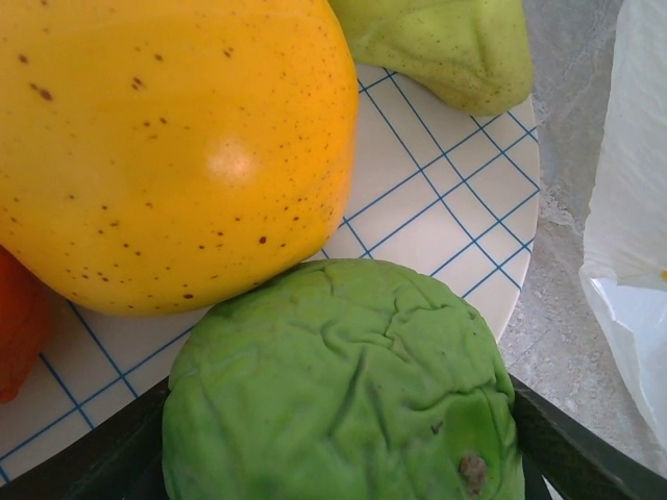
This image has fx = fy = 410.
distance camera the wrinkled green fruit at column 334, row 385
Answer in meters. -> approximately 0.067 m
What's the camera's distance to the white blue-gridded plate at column 448, row 198, in meters? -> approximately 0.149 m
How far would I have to move to get from the white blue-gridded plate at column 448, row 198 to the wrinkled green fruit at column 334, row 385 in a straight line, in meters? -> approximately 0.101 m
